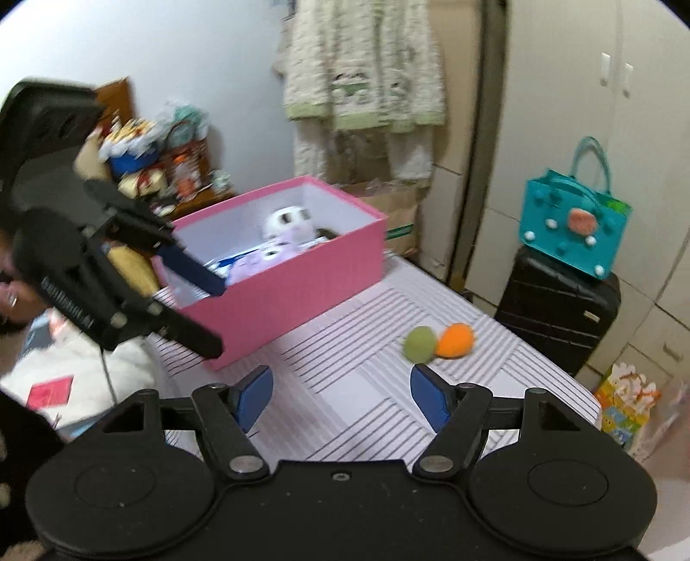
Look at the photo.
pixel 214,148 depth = 1.26m.
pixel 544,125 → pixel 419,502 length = 1.01m.
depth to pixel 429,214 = 1.33m.
